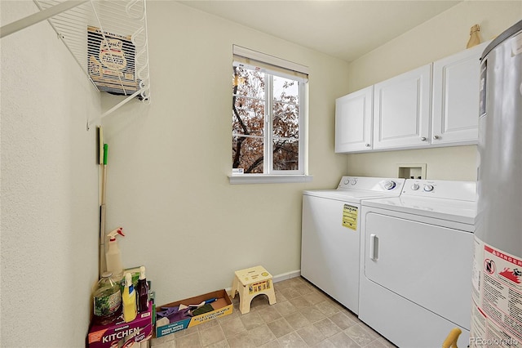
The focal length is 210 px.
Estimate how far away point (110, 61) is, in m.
1.14
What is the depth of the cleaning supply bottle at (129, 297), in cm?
124.6
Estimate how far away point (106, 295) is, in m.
1.23
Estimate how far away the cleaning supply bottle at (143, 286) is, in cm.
136.8
